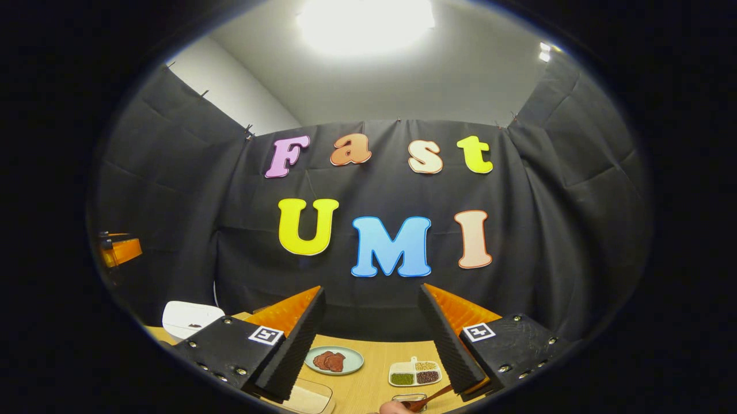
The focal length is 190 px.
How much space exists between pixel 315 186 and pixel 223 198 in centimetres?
62.9

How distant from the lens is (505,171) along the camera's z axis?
836 mm

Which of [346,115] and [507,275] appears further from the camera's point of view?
[346,115]

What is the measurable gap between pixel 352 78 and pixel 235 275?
2405 millimetres

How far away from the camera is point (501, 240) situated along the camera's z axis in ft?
2.376

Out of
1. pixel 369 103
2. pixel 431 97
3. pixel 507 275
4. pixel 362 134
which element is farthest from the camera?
pixel 369 103

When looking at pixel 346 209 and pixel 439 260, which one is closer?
pixel 439 260

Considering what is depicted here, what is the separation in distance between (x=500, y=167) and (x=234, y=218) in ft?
5.222

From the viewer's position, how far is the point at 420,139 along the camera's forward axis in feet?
3.292

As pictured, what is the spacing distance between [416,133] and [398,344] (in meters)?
1.257

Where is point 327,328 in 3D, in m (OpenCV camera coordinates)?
(-0.205, 0.633, 0.694)

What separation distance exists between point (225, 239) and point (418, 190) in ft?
3.735

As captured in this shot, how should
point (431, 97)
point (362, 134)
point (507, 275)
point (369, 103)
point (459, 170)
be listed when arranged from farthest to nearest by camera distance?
point (369, 103) → point (431, 97) → point (362, 134) → point (459, 170) → point (507, 275)

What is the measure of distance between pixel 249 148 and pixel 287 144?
1.104 feet

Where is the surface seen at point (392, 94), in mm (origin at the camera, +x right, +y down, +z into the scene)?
(270, -1641, 1882)

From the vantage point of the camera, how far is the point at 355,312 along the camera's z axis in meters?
0.716

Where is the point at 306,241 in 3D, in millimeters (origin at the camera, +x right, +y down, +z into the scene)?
(-306, 169, 840)

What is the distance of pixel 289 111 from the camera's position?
218.2 cm

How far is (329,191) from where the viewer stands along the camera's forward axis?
0.926 m

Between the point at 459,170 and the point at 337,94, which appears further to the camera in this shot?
the point at 337,94

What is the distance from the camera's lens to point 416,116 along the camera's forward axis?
2.214 m

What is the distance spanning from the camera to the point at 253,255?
82.9cm

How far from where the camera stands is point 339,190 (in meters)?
0.925
